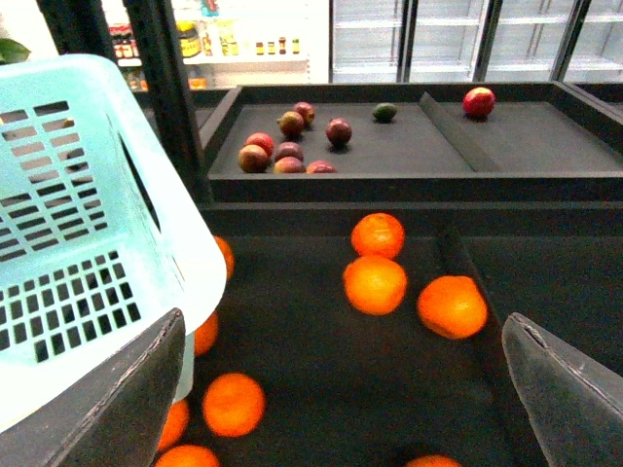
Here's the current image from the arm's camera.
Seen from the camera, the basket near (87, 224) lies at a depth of 415 mm.
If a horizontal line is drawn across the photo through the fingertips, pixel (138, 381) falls below it.
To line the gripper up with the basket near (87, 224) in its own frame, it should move 251 mm to the left and 125 mm down.
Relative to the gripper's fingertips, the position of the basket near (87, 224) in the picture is higher.
